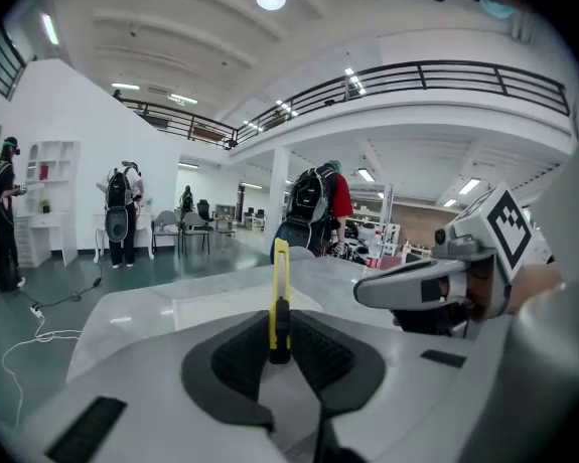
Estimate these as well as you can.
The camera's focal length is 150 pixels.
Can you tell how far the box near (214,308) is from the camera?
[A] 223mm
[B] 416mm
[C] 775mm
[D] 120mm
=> [A]
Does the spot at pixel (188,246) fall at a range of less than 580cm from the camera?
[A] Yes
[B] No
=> [A]
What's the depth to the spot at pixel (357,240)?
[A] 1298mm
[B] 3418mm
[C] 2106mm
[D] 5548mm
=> [C]
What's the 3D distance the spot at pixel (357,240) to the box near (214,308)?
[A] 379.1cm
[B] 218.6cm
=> [B]
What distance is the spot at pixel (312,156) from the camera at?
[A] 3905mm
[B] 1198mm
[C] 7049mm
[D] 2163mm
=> [A]
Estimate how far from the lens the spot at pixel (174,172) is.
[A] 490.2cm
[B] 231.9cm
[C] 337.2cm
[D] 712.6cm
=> [B]
